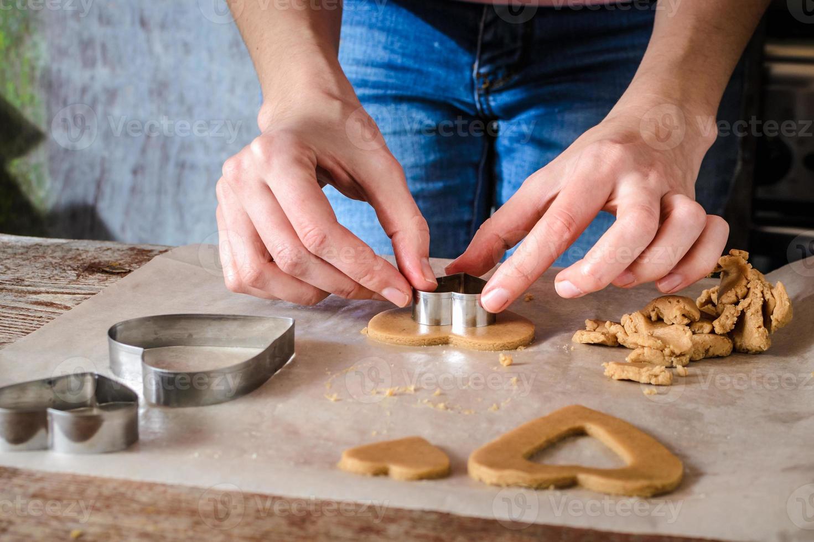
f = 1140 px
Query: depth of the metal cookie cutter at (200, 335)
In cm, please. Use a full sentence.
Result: Looking through the camera, the metal cookie cutter at (200, 335) is about 57.7 cm away.
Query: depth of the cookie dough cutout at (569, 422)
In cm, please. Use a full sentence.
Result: Looking through the camera, the cookie dough cutout at (569, 422) is about 48.8 cm away.
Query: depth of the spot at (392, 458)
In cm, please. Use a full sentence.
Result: Looking through the camera, the spot at (392, 458) is about 45.8 cm away.
